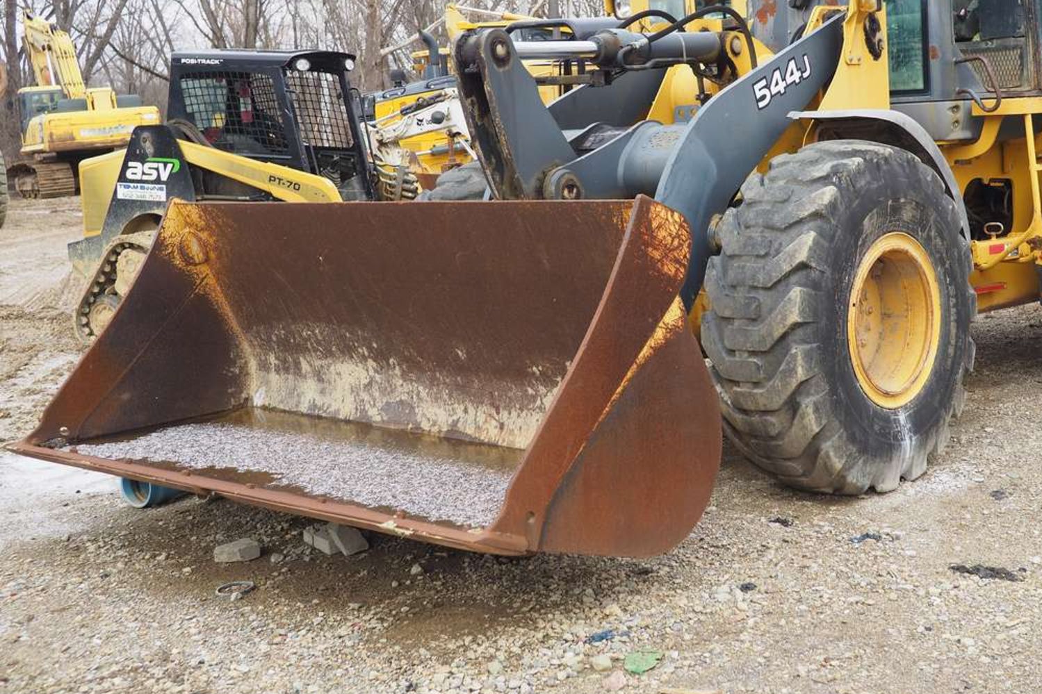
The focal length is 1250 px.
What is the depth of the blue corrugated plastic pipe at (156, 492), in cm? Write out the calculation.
Edges: (119, 483), (185, 495)
Actual span ≈ 24.8 cm
Apparent span = √((185 − 119)² + (495 − 483)²) = 67 px
Distance from the camera = focal length × actual span ÷ apparent span = 1250 × 24.8 ÷ 67 = 462.7 cm
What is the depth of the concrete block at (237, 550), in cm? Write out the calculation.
Edges: (213, 554), (261, 548)
Actual span ≈ 16.0 cm
Apparent span = √((261 − 213)² + (554 − 548)²) = 48 px
Distance from the camera = focal length × actual span ÷ apparent span = 1250 × 16.0 ÷ 48 = 416.7 cm
